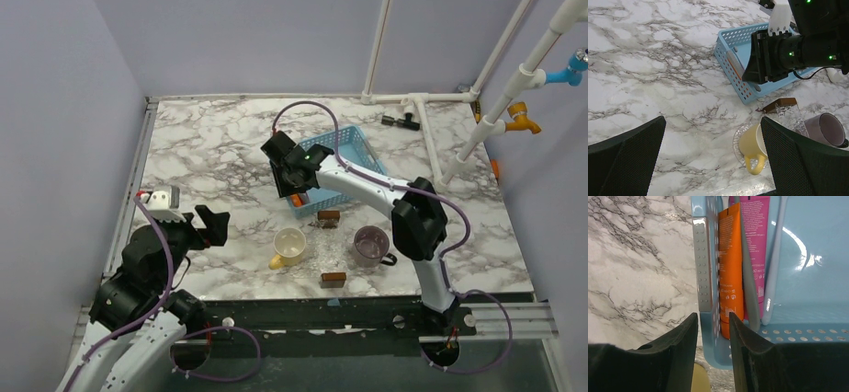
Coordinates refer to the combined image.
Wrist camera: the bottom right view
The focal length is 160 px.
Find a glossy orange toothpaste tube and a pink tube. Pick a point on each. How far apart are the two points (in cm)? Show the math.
Glossy orange toothpaste tube: at (730, 273), depth: about 17.5 cm
Pink tube: at (755, 233), depth: about 18.3 cm
Offset in the image plane: about 5.6 cm
Depth offset = 18.3 - 17.5 = 0.8 cm
Straight-line distance = sqrt(offset in the image plane^2 + depth offset^2) = sqrt(5.6^2 + 0.8^2) = 5.7 cm
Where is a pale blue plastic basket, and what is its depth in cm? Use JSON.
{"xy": [800, 333], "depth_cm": 21.2}
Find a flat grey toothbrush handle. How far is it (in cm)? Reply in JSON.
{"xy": [750, 286], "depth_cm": 18.3}
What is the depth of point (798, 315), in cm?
22.8
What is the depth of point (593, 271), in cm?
22.6
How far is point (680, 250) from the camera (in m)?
0.211
